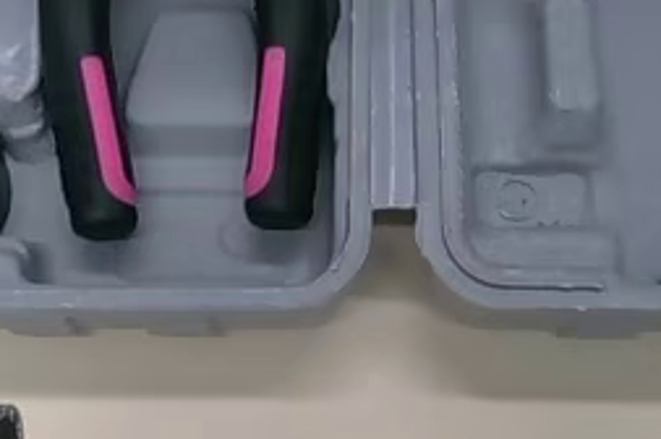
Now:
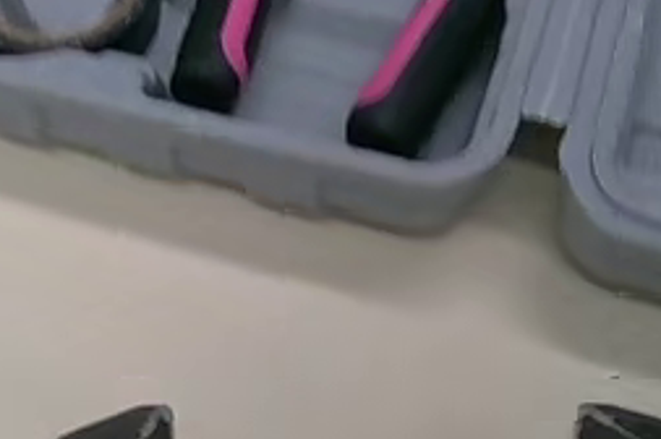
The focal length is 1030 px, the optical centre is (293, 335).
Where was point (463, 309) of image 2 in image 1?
[370, 388]
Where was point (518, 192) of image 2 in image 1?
[387, 258]
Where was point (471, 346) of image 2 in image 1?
[386, 421]
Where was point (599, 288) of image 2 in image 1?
[481, 333]
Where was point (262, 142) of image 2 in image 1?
[152, 306]
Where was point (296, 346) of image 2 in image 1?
out of view
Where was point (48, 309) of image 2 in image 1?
out of view
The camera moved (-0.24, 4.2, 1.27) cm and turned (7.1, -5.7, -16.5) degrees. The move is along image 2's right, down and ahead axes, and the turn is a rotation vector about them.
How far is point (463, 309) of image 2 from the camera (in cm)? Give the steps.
In image 1: (370, 388)
Lens distortion: small
With the camera's turn undone = (370, 388) rotated by (-7.1, 5.7, 16.5) degrees = (437, 552)
Parallax in y = 552 - 309 = 243 px
Pixels from centre = 552 - 335 = 217 px
Depth = (focal length * move down - pixels from centre * move ahead) / parallax = (1030 * 4.2 - 217 * 1.27) / 243 = (4326 - 275.59) / 243 = 4050.41 / 243 = 16.7 cm
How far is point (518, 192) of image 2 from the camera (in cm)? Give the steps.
In image 1: (387, 258)
Lens distortion: small
With the camera's turn undone = (387, 258) rotated by (-7.1, 5.7, 16.5) degrees = (490, 429)
Parallax in y = 429 - 192 = 237 px
Pixels from centre = 429 - 335 = 94 px
Depth = (focal length * move down - pixels from centre * move ahead) / parallax = (1030 * 4.2 - 94 * 1.27) / 237 = (4326 - 119.38) / 237 = 4206.62 / 237 = 17.7 cm
